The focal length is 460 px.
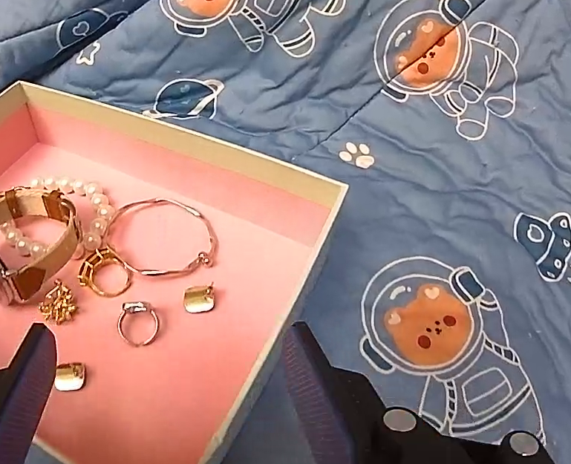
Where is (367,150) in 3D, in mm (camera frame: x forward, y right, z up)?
(277, 52, 49)

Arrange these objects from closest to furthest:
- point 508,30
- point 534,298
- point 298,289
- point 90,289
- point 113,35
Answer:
1. point 298,289
2. point 90,289
3. point 534,298
4. point 508,30
5. point 113,35

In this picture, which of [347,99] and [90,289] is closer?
[90,289]

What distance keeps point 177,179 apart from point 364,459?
7.44 inches

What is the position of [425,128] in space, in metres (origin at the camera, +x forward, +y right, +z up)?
(0.278, 0.092, 0.064)

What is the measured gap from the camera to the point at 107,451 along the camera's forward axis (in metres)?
0.16

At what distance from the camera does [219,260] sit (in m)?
0.22

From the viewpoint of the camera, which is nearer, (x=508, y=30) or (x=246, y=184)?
(x=246, y=184)

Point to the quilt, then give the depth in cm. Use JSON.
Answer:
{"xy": [503, 104], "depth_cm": 27.6}

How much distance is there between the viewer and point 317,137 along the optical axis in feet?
0.93

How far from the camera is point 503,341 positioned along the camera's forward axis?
208 millimetres

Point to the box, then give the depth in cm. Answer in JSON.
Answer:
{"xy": [180, 400], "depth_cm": 17.7}

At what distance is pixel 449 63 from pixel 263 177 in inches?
6.11

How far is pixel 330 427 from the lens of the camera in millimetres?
87

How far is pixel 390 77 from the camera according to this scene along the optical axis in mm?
279

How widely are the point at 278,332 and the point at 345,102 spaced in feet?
0.60

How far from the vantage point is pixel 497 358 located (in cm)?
20.2

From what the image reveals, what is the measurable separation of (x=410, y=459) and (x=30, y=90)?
262mm

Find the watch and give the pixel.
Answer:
(5,263)

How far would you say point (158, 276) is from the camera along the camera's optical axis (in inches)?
8.35
